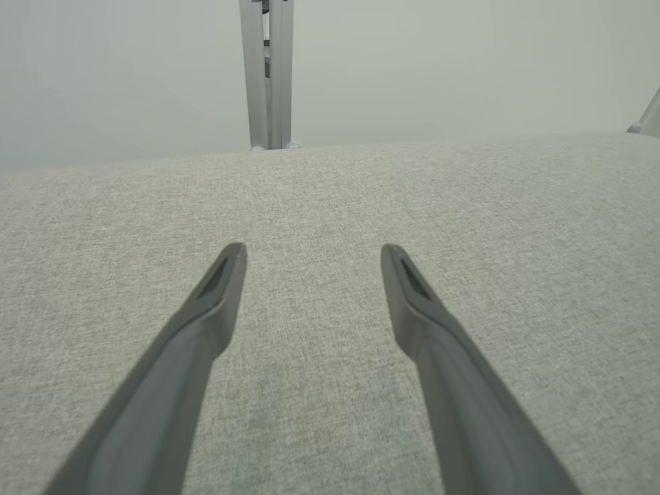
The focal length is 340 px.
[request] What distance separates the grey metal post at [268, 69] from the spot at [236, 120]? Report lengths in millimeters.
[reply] 100 millimeters.
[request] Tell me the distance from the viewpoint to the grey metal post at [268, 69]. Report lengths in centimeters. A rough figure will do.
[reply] 53 centimeters.
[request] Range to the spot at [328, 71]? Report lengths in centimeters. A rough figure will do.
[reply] 56 centimeters.
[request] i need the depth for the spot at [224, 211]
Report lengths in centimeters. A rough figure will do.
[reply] 22 centimeters.
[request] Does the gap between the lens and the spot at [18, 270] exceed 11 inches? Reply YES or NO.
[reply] NO.
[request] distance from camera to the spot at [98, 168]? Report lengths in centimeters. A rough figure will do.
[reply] 28 centimeters.
